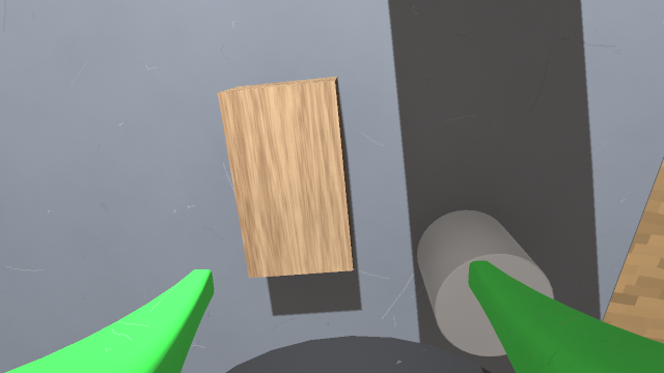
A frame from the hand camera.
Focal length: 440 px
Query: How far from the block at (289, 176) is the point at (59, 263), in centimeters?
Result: 14.1 centimeters.
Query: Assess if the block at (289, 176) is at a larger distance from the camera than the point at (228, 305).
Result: No.
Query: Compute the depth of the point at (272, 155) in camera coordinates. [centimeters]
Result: 17.4 centimeters.
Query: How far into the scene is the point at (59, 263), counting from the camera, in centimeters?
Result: 22.9 centimeters.
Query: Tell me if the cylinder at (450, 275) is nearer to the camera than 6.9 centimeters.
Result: No.
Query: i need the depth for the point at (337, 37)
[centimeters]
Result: 19.2 centimeters.
